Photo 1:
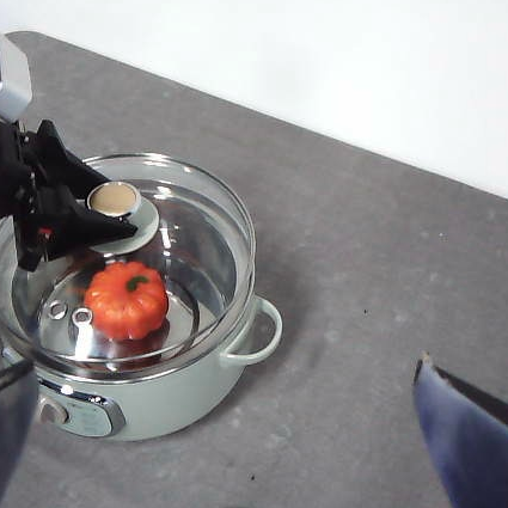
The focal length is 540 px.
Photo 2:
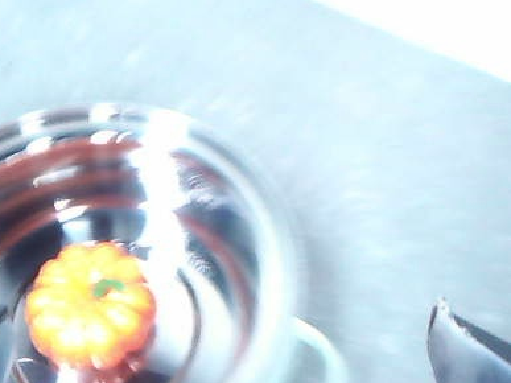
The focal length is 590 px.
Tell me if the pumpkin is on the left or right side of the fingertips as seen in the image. left
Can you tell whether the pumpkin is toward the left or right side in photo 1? left
